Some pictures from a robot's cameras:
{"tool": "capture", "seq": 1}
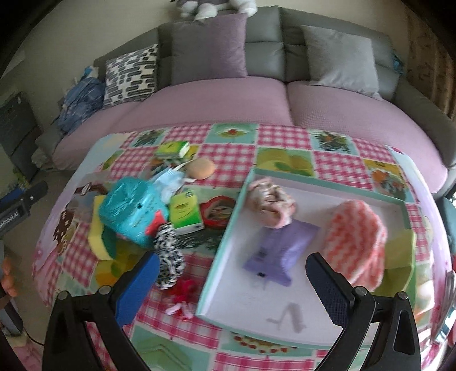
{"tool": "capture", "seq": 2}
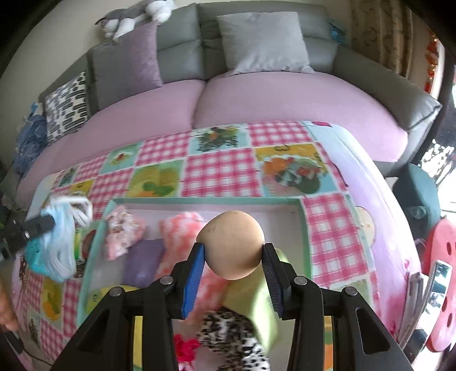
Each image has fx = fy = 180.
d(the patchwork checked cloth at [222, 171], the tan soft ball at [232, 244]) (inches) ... 7.3
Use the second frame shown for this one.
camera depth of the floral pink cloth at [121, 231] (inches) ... 7.9
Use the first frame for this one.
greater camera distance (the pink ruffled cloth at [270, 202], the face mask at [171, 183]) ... face mask
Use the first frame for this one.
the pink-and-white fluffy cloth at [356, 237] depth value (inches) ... 6.7
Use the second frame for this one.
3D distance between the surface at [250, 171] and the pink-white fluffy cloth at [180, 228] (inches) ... 6.3
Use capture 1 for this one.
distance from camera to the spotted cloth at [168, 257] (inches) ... 7.3
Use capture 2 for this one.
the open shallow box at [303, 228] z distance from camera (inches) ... 7.2
